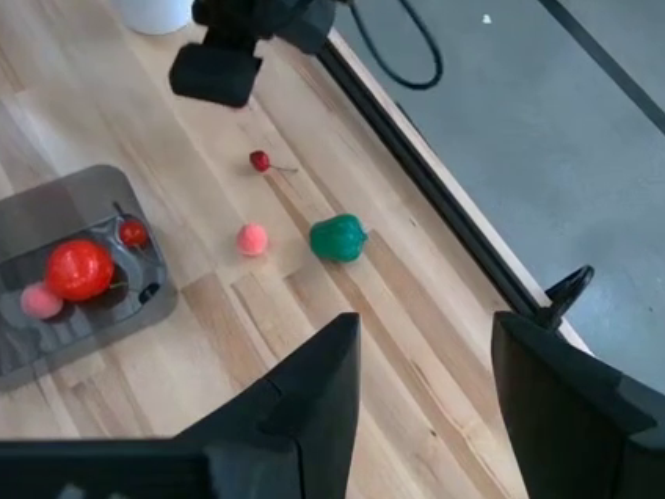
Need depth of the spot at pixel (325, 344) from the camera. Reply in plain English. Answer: 88 mm or so.
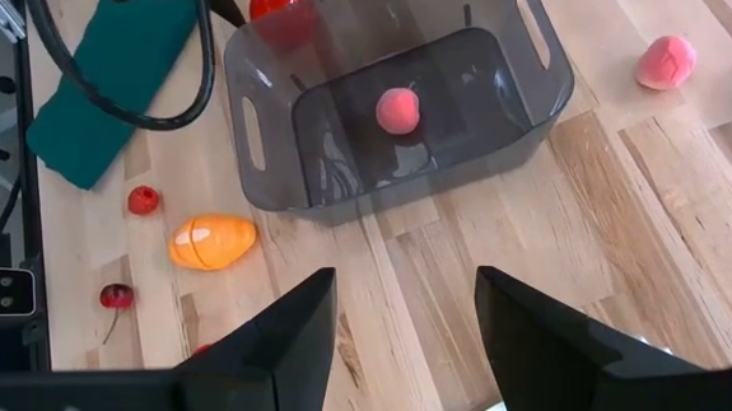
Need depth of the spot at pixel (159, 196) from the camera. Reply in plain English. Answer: 372 mm or so.
